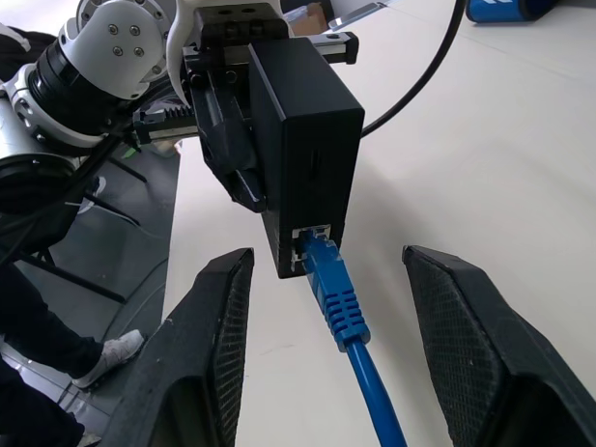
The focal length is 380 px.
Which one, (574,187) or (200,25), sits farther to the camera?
(574,187)

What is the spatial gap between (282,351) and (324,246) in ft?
0.435

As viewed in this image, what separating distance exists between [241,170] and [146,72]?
126 mm

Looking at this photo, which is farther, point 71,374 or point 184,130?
point 71,374

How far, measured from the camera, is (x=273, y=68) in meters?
0.114

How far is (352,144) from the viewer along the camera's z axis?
0.104 m

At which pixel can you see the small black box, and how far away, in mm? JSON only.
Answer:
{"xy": [305, 153], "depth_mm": 102}

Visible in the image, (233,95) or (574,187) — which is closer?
(233,95)

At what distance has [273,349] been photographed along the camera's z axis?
233 mm

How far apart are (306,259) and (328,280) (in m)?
0.017

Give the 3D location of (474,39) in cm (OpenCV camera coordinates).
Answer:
(19.8, -20.7, 42.9)

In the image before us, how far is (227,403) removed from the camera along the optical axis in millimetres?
66

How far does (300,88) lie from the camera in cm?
10.6

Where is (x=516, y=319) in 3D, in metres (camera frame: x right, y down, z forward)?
(0.037, 0.016, 0.066)

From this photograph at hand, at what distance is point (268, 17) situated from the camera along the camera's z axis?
0.147m

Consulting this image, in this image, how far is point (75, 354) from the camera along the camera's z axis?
42.93 inches

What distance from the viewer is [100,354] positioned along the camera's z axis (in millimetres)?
1149

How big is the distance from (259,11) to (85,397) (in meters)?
1.336
